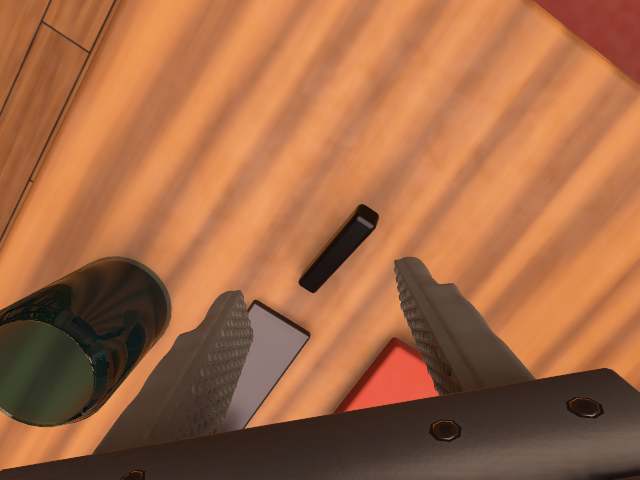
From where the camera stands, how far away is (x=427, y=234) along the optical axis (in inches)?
13.57

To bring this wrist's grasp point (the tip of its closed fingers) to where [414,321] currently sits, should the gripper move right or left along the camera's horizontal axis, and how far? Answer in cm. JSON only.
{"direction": "right", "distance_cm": 3.2}

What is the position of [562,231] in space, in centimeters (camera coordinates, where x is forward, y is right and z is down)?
(34.1, 20.0, -0.7)

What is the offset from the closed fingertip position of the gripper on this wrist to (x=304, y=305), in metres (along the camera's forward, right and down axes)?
(0.179, -0.014, 0.031)

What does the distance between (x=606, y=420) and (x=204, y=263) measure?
0.329m

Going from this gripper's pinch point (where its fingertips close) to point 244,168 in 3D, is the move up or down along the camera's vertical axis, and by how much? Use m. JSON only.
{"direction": "up", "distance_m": 0.084}

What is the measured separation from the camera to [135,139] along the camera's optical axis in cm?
33.2

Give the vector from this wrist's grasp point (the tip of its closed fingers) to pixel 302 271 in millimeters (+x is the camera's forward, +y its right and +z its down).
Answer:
(171, -16, 1)

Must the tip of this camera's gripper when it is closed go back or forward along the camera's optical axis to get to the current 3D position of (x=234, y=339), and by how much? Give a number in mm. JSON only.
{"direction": "back", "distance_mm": 26}

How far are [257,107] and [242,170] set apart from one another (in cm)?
5.1

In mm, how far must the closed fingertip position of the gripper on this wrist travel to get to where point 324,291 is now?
176

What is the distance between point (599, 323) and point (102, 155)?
444 mm

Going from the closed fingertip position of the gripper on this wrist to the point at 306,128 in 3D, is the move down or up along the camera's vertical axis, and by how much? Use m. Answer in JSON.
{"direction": "up", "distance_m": 0.114}

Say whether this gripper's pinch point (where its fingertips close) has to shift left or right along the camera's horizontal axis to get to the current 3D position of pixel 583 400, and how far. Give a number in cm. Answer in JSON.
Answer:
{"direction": "right", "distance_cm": 3.9}

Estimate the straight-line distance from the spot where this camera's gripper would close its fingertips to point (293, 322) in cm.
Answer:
18.9

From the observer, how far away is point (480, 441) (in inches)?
2.34

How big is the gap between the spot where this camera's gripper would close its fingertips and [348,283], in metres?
0.175

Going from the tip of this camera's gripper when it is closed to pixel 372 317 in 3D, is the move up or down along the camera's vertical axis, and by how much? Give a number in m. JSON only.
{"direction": "down", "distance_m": 0.042}

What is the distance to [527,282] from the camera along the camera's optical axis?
35.3 centimetres

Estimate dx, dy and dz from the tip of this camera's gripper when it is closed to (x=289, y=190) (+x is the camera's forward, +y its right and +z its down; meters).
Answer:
(0.155, -0.026, -0.067)
